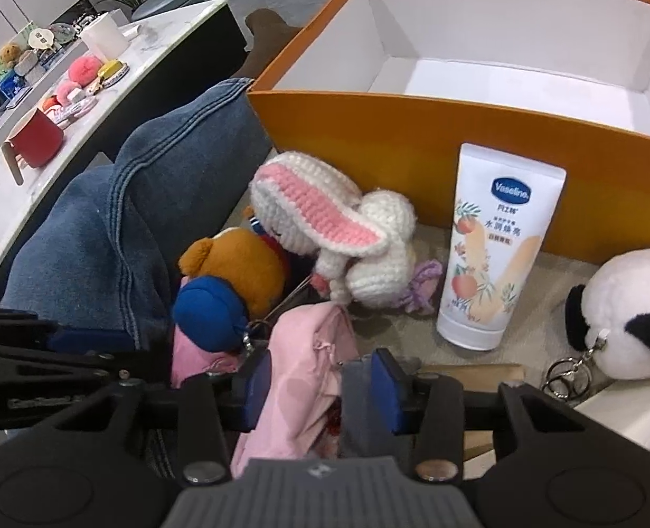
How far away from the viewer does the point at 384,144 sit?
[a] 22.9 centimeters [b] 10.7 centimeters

[a]

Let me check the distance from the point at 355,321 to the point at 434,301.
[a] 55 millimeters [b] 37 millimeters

[a]

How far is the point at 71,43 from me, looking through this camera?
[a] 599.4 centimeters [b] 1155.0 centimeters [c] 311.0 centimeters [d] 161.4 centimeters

[d]

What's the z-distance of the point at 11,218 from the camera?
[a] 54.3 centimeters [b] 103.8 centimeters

[a]

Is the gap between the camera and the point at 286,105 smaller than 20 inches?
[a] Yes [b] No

[a]

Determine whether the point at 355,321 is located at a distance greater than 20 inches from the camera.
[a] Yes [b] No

[b]

